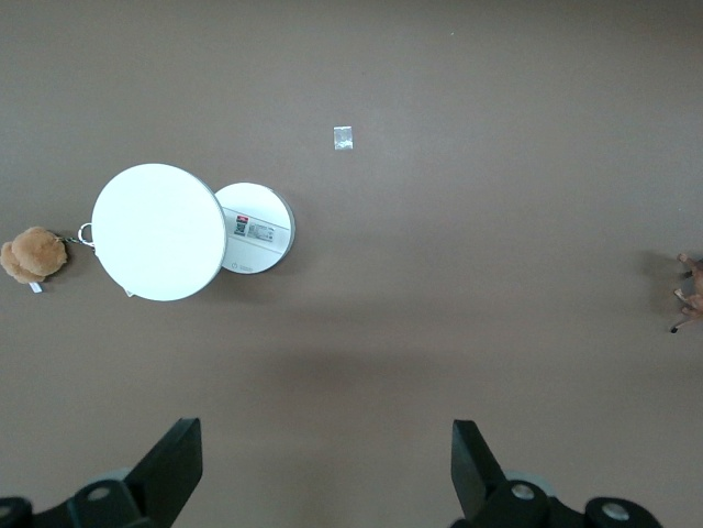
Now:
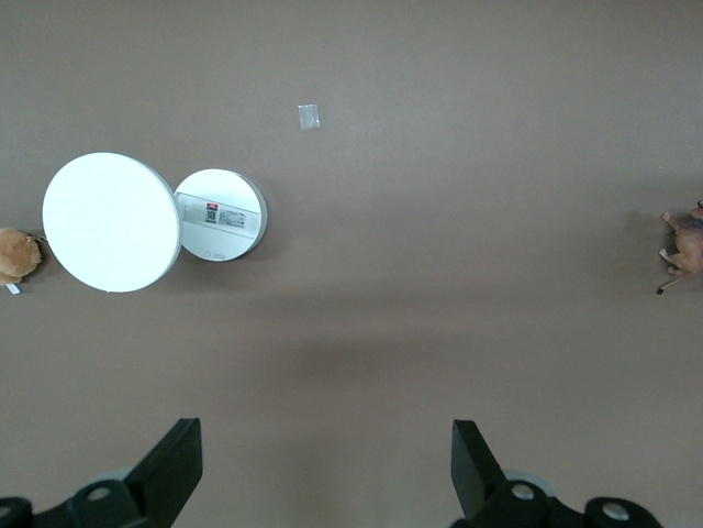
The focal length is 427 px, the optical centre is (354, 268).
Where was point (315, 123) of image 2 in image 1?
[349, 145]
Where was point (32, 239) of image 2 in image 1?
[60, 239]
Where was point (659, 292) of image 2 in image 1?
[673, 330]
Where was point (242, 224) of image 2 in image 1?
[270, 239]
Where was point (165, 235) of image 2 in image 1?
[211, 248]
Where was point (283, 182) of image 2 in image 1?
[313, 199]
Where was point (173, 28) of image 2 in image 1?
[217, 44]
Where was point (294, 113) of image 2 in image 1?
[329, 134]
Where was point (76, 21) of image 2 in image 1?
[124, 32]
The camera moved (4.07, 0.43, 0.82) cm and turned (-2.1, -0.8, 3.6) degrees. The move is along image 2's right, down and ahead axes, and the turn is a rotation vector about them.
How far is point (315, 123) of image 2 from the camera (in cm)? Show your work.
Match in image 1: (349, 145)
Lens distortion: small
Corrected for the turn = (349, 145) rotated by (2.1, 0.8, -3.6) degrees = (347, 128)
Shift in x = 347 - 315 = 32 px
Pixels from centre = 347 - 354 = -7 px
Depth = (focal length * move right - pixels from centre * move ahead) / shift = (427 * 4.07 - (-7) * 0.82) / 32 = (1737.89 - (-5.74)) / 32 = 1743.63 / 32 = 54.5 cm
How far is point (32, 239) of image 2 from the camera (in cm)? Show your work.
Match in image 1: (60, 239)
Lens distortion: small
Corrected for the turn = (60, 239) rotated by (2.1, 0.8, -3.6) degrees = (66, 242)
Shift in x = 66 - 32 = 34 px
Pixels from centre = 66 - 354 = -288 px
Depth = (focal length * move right - pixels from centre * move ahead) / shift = (427 * 4.07 - (-288) * 0.82) / 34 = (1737.89 - (-236.16)) / 34 = 1974.05 / 34 = 58.1 cm
